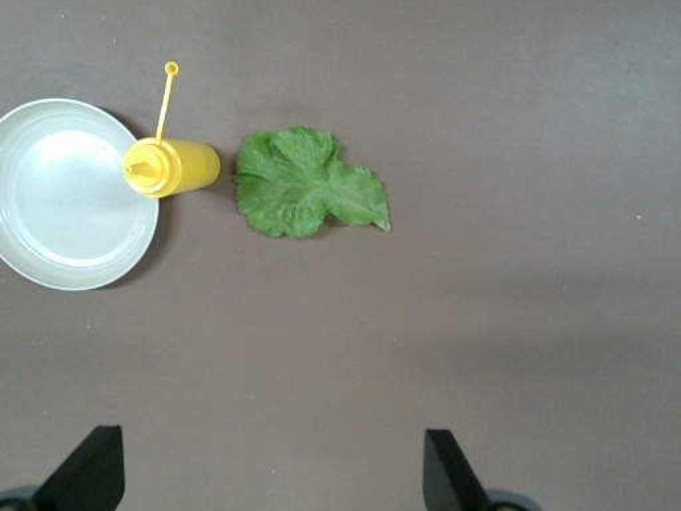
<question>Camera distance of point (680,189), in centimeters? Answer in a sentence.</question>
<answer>The distance between the lens and point (680,189) is 53.2 centimeters.</answer>
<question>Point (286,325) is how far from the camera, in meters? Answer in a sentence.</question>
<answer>The depth of point (286,325) is 0.560 meters.</answer>
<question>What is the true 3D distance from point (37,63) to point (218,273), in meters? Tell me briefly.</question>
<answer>Straight-line distance, point (37,63) to point (218,273): 0.285 meters.</answer>
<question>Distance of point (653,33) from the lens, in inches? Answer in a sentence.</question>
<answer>Looking through the camera, point (653,33) is about 19.9 inches away.</answer>
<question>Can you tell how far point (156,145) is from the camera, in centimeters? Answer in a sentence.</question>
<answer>Looking through the camera, point (156,145) is about 38.0 centimeters away.</answer>
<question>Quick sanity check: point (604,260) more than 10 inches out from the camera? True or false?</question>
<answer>true</answer>
